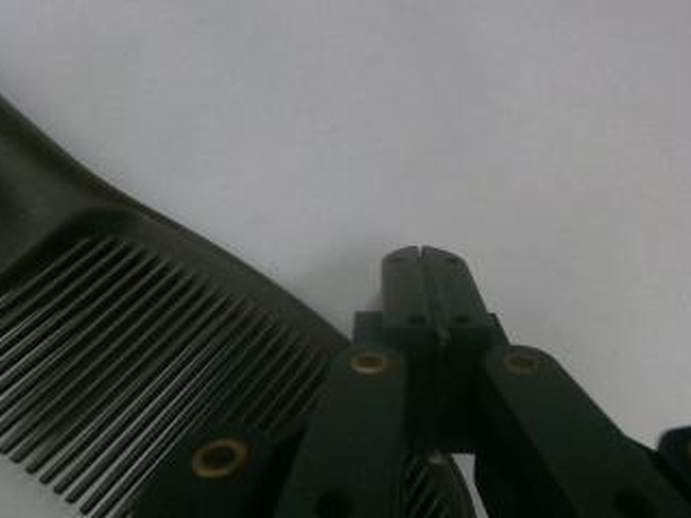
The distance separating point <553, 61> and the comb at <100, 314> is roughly 15.8 cm.
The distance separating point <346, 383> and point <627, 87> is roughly 16.1 cm.
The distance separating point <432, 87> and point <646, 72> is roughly 9.3 cm.
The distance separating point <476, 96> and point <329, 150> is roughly 5.3 cm.
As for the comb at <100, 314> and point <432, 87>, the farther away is point <432, 87>.
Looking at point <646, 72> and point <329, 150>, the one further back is point <646, 72>.
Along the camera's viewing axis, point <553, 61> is 15.8 cm out.
